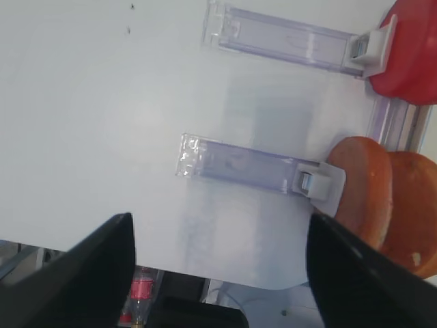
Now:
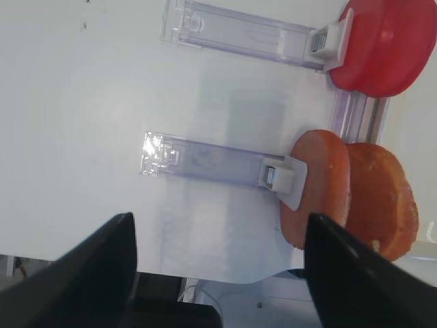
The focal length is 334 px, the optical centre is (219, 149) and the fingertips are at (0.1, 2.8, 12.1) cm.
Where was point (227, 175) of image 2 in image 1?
[261, 180]
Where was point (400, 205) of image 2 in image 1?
out of view
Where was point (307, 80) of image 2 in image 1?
[344, 86]
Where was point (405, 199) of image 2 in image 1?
out of view
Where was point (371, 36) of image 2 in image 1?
[416, 42]
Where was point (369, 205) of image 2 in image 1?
[411, 216]
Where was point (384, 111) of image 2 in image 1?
[425, 120]
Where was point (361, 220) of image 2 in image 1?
[401, 231]
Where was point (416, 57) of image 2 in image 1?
out of view
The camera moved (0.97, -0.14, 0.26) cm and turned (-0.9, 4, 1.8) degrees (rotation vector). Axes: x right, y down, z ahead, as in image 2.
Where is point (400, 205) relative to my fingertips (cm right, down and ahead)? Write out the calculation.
Same point in image 1: out of view, so can't triangulate
Depth: about 22.6 cm
Right of the camera = (x - centre x) * depth / focal length = (400 - 219) * 22.6 / 334 = 12.2 cm
Down from the camera = (y - centre y) * depth / focal length = (205 - 149) * 22.6 / 334 = 3.8 cm
From the fingertips = (right, down, depth) - fingertips = (12.2, 3.8, 22.6) - (0.1, 2.8, 12.1) = (12.1, 1.0, 10.5) cm
Is that point where the fingertips would close? no
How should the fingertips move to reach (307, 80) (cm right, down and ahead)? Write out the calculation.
Same point in image 1: (344, 86)
Lens distortion: small
Without the rotation = (344, 86) rotated by (0.9, -4, -1.8) degrees = (316, 79)
Disparity in x = 316 - 307 = 9 px, too small to triangulate
Depth: about 30.4 cm
Right of the camera = (x - centre x) * depth / focal length = (307 - 219) * 30.4 / 334 = 8.0 cm
Down from the camera = (y - centre y) * depth / focal length = (80 - 149) * 30.4 / 334 = -6.3 cm
From the fingertips = (right, down, depth) - fingertips = (8.0, -6.3, 30.4) - (0.1, 2.8, 12.1) = (7.9, -9.1, 18.3) cm
Is that point where the fingertips would close? no
